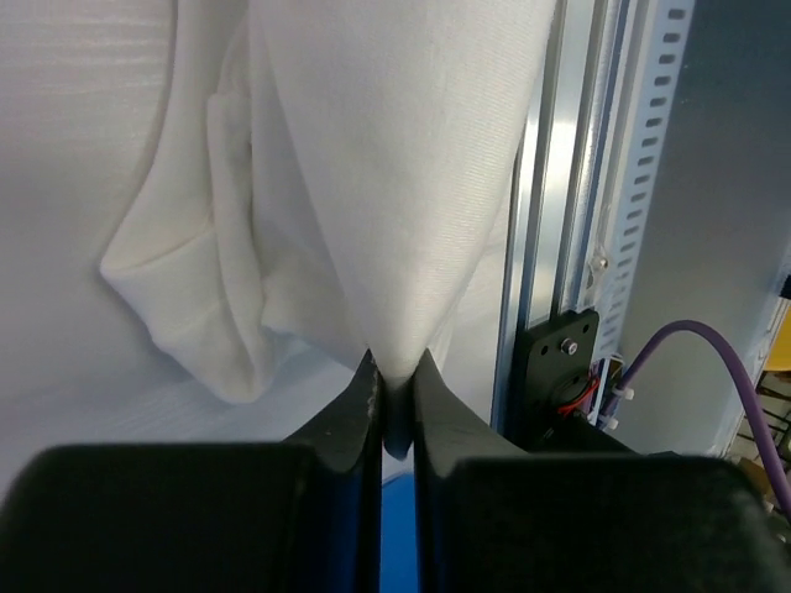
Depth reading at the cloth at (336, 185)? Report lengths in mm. 115mm
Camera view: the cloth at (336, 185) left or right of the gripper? left
